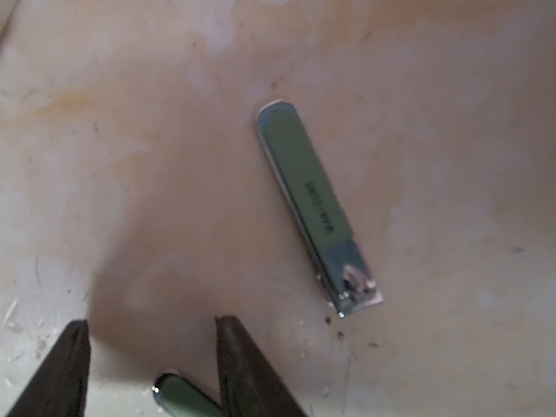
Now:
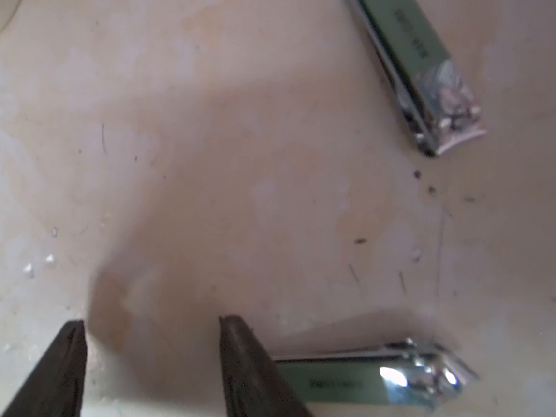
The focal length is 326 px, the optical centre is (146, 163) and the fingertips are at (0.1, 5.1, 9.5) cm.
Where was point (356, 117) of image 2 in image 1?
[274, 265]
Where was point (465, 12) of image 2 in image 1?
[374, 178]
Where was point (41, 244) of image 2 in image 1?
out of view
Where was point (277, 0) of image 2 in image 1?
[202, 152]
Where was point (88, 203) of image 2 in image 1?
[24, 331]
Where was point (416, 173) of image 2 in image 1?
[327, 319]
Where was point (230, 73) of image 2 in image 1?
[158, 218]
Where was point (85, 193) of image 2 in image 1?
[20, 322]
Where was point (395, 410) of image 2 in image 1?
out of view
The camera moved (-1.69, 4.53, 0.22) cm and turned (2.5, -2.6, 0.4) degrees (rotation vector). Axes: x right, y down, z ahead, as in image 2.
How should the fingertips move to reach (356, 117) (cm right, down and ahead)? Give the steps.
Match in image 1: (274, 265)
Lens distortion: small
With the camera's turn undone = (274, 265) rotated by (-2.5, 2.6, -0.4) degrees = (294, 282)
Parallax in y = 282 - 117 = 165 px
Pixels from centre = 282 - 163 = 119 px
Depth = (focal length × move down - pixels from centre × move ahead) / parallax = (326 × 4.53 - 119 × 0.22) / 165 = (1476.78 - 26.18) / 165 = 1450.6 / 165 = 8.8 cm
Right of the camera = (x - centre x) × depth / focal length = (356 - 146) × 8.8 / 326 = 5.7 cm
Down from the camera = (y - centre y) × depth / focal length = (117 - 163) × 8.8 / 326 = -1.2 cm
Offset = (right, down, depth) - fingertips = (5.7, -1.2, 8.8) - (0.1, 5.1, 9.5) = (5.6, -6.3, -0.7) cm
Is that point where the fingertips would close? no
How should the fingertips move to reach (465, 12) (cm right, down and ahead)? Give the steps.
Match in image 1: (374, 178)
Lens distortion: small
With the camera's turn undone = (374, 178) rotated by (-2.5, 2.6, -0.4) degrees = (398, 191)
Parallax in y = 191 - 12 = 179 px
Pixels from centre = 191 - 163 = 28 px
Depth = (focal length × move down - pixels from centre × move ahead) / parallax = (326 × 4.53 - 28 × 0.22) / 179 = (1476.78 - 6.16) / 179 = 1470.62 / 179 = 8.2 cm
Right of the camera ≈ 8.1 cm
Down from the camera ≈ -3.6 cm
Offset = (right, down, depth) - fingertips = (8.1, -3.6, 8.2) - (0.1, 5.1, 9.5) = (8.0, -8.7, -1.3) cm
Is that point where the fingertips would close? no
